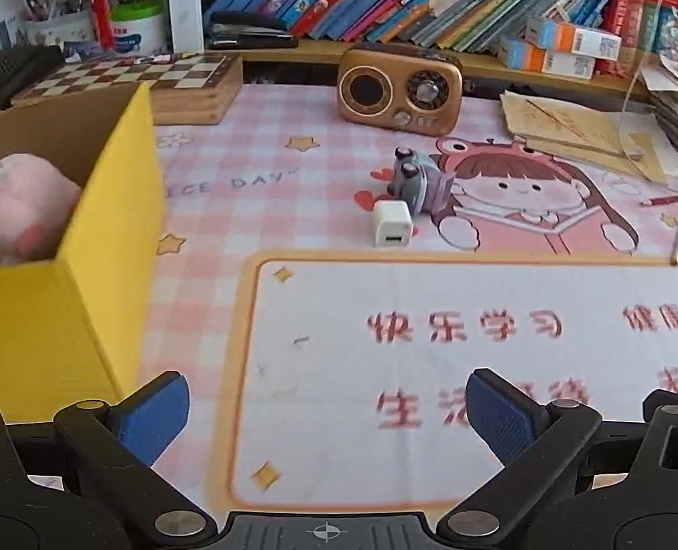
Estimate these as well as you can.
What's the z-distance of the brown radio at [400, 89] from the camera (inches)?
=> Approx. 20.4 in
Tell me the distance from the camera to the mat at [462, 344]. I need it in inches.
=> Approx. 12.5 in
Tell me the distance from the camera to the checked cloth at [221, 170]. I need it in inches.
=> Approx. 18.5 in
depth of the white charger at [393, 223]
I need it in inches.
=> Approx. 14.7 in
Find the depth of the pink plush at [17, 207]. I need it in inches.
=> Approx. 10.1 in
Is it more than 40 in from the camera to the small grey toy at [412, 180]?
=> No
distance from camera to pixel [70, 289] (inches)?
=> Approx. 7.4 in
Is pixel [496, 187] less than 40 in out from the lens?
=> Yes
